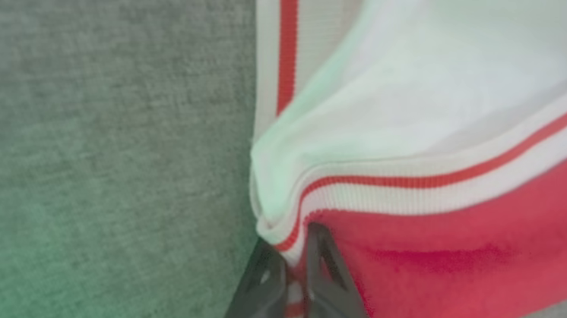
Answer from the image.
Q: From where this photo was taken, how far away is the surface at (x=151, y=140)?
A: 80 millimetres.
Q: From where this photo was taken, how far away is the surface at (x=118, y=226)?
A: 81 millimetres.
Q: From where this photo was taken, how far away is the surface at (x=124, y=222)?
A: 81 millimetres.
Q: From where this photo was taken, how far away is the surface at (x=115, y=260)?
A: 82 millimetres.
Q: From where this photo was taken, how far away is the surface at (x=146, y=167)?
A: 80 millimetres.
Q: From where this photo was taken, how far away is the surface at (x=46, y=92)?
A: 70 millimetres.
